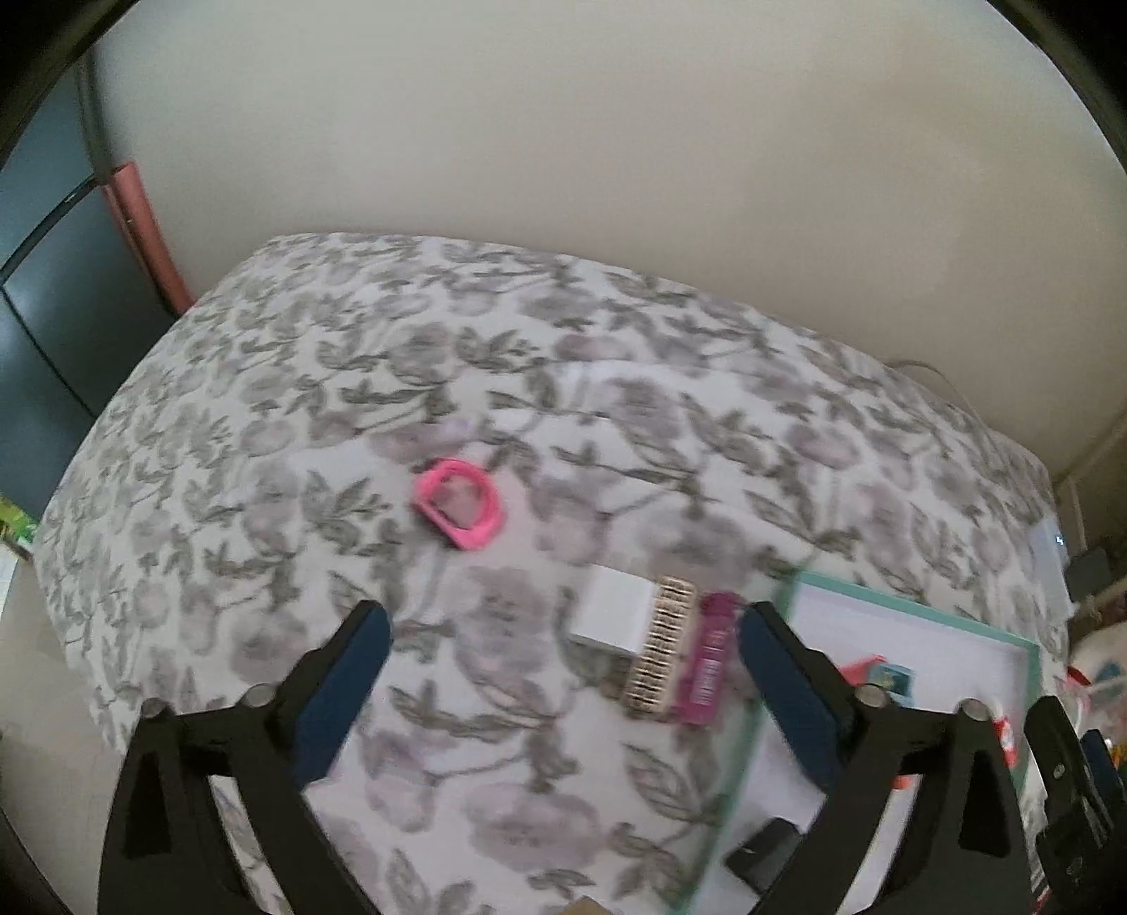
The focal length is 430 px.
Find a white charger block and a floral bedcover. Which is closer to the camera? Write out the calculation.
White charger block: at (616, 604), depth ≈ 22.7 cm
Floral bedcover: at (651, 424), depth ≈ 31.6 cm
Comparison: 22.7 < 31.6
Closer: white charger block
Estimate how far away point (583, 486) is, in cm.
28.9
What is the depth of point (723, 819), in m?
0.167
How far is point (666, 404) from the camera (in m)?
0.325
